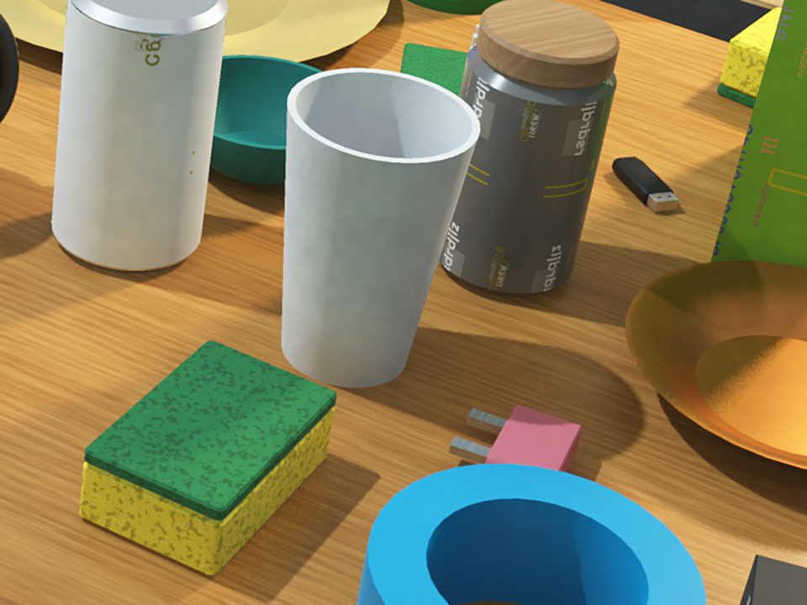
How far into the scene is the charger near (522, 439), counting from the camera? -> It's about 31.1 inches away.
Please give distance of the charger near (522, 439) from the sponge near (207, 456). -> About 5.3 inches, straight-line.
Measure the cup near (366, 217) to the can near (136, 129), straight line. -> Looks like 4.7 inches.
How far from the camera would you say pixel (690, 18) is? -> Close to 108.9 inches.
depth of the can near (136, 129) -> Looks like 32.7 inches.
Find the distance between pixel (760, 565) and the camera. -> Its depth is about 28.6 inches.
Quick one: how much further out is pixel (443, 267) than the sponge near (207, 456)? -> by 7.7 inches
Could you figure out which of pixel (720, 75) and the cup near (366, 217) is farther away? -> I'd go with pixel (720, 75).
